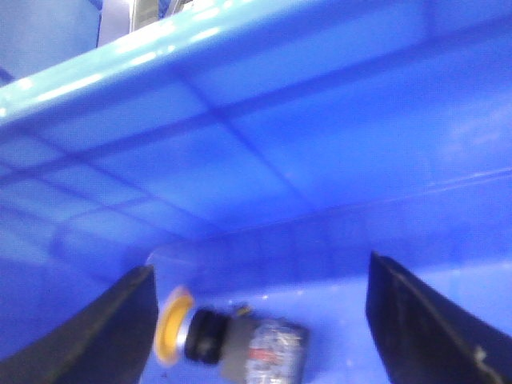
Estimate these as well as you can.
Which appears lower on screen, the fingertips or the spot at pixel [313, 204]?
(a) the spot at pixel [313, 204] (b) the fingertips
(b) the fingertips
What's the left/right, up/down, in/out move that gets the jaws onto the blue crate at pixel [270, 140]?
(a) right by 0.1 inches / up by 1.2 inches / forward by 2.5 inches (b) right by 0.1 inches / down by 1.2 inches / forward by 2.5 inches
(a) right by 0.1 inches / up by 1.2 inches / forward by 2.5 inches
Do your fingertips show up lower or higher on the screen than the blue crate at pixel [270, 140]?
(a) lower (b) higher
(a) lower
